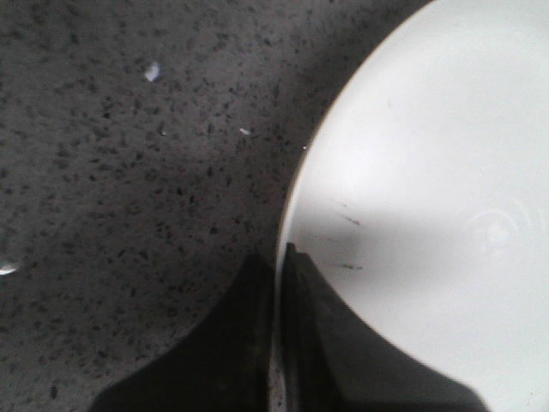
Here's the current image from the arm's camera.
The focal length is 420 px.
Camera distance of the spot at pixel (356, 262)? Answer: 0.150 m
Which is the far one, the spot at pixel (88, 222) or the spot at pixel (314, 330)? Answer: the spot at pixel (88, 222)
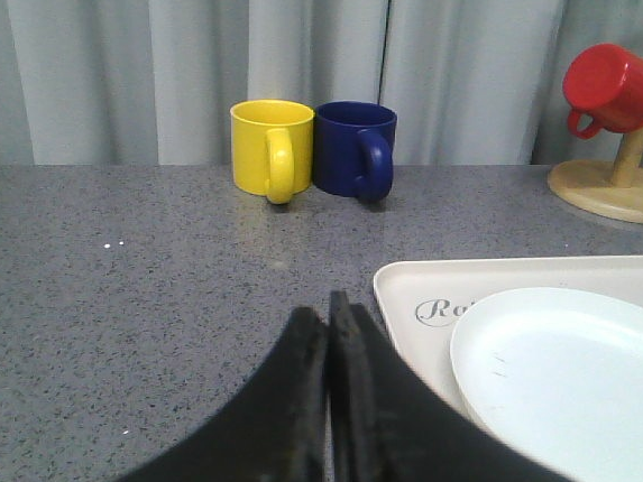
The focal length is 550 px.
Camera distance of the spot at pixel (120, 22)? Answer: 0.593 m
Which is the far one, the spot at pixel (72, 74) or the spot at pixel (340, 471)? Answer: the spot at pixel (72, 74)
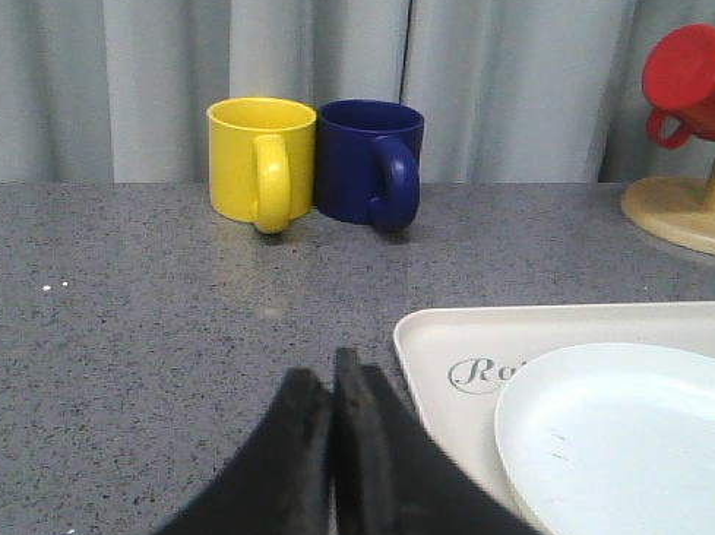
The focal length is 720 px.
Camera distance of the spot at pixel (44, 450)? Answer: 0.343 m
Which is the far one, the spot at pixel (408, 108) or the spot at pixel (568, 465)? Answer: the spot at pixel (408, 108)
